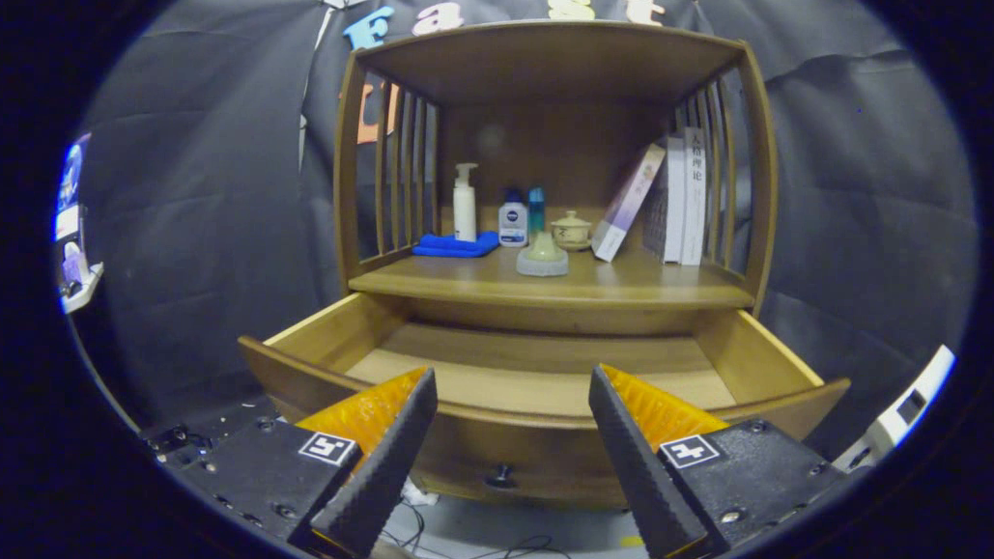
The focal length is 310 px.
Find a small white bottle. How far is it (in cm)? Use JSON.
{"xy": [463, 193], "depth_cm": 60.9}
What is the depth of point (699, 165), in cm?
44.2
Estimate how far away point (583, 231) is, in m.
0.593
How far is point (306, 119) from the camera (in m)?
0.930
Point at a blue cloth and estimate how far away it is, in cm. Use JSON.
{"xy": [438, 246], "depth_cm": 56.3}
